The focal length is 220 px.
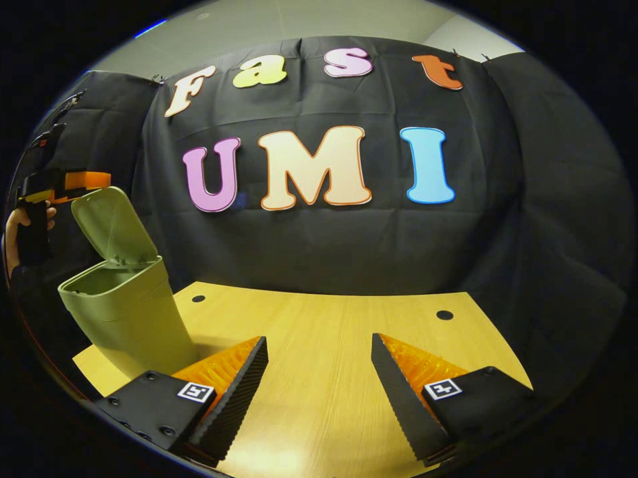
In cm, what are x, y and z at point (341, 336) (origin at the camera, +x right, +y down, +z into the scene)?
(5.6, 25.9, 46.9)

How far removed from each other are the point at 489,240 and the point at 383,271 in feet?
1.392

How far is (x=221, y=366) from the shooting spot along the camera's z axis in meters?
0.089

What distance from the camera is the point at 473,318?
464 mm

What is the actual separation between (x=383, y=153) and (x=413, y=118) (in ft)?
0.638

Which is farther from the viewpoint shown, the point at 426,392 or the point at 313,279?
the point at 313,279

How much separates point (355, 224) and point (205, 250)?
56.3 cm

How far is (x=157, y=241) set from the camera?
788 mm

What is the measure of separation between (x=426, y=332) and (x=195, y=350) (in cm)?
55.2

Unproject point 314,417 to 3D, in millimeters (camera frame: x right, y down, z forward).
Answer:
(-7, 320, 235)

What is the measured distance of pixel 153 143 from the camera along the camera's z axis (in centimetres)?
68.6

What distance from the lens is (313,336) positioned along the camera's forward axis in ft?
1.555

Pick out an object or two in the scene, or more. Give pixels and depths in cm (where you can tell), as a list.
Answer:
- wooden table [320,345]: 43.7 cm
- pale green desktop bin [124,318]

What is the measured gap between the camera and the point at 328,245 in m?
0.677

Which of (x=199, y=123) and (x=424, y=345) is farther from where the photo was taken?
(x=199, y=123)

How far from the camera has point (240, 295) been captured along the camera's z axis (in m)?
0.692

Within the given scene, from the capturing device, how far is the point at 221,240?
737 millimetres

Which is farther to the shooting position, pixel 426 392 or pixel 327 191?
pixel 327 191
